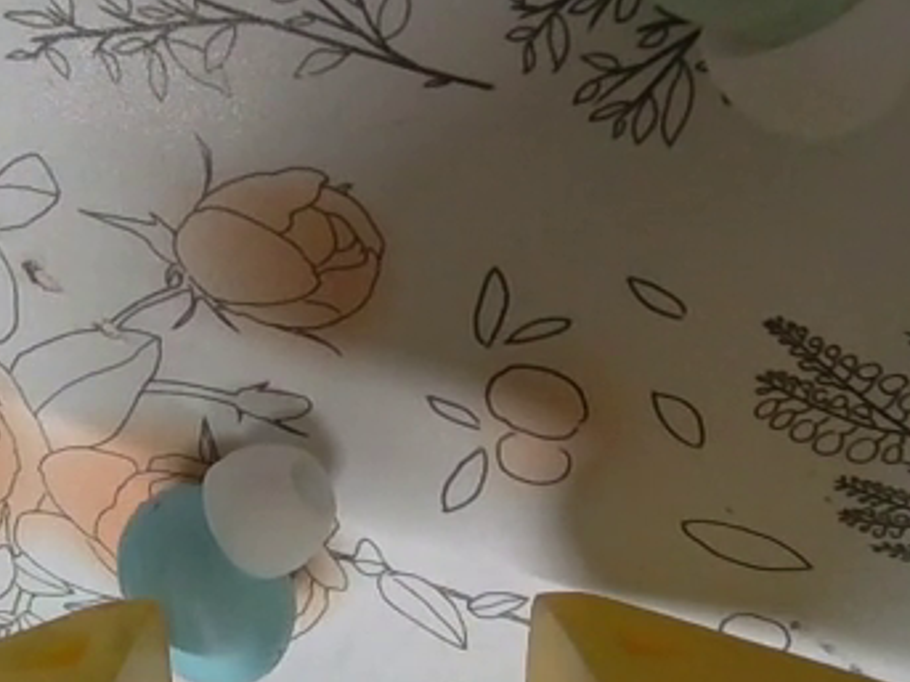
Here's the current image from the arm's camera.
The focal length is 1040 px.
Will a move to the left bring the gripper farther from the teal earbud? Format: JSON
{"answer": false}

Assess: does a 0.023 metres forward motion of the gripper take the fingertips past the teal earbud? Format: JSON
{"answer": true}

